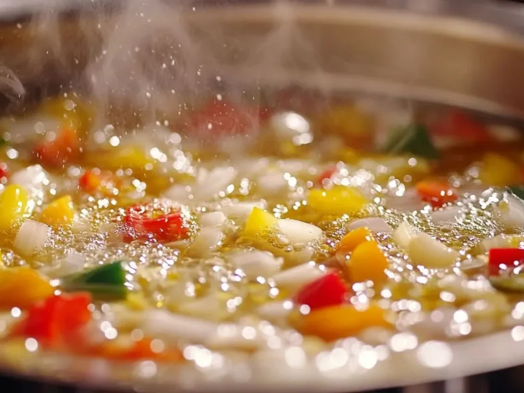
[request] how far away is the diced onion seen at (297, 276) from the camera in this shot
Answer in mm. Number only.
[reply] 410
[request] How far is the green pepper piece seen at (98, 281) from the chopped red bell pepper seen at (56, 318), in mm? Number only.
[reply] 35
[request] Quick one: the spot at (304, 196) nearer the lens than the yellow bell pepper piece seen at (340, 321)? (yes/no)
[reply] no
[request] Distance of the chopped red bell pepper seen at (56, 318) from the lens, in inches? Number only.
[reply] 14.6
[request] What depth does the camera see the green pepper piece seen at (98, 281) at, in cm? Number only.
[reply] 40.2
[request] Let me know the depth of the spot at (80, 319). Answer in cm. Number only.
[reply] 37.4
